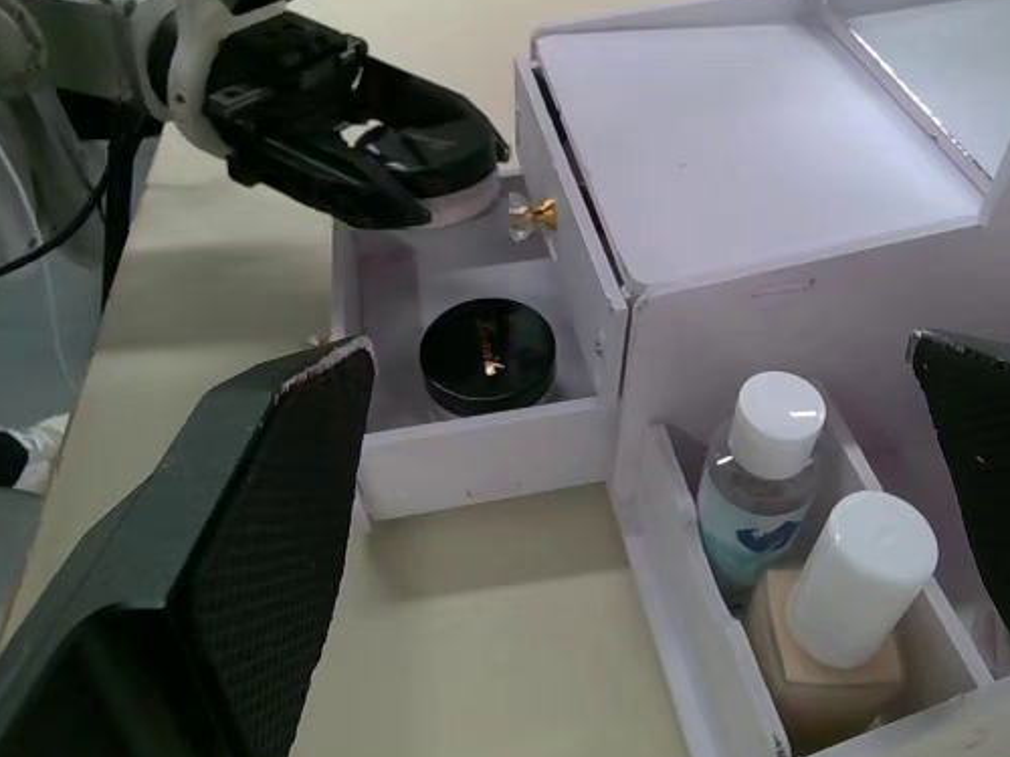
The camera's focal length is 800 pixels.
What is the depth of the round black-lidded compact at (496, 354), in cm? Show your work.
True size ≈ 5.2 cm
Opposite edges: (421, 366), (554, 346)
Size in pixels = √((554 - 421)² + (366 - 346)²) = 134 px
Distance = focal length · true size / size in pixels = 800 · 5.2 / 134 = 31.0 cm
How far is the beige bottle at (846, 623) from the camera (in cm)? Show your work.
True size ≈ 3.7 cm
Opposite edges: (794, 569), (904, 682)
Size in pixels = √((904 - 794)² + (682 - 569)²) = 158 px
Distance = focal length · true size / size in pixels = 800 · 3.7 / 158 = 18.7 cm
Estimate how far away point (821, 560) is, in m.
0.19
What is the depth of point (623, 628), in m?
0.28
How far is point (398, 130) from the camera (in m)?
0.31
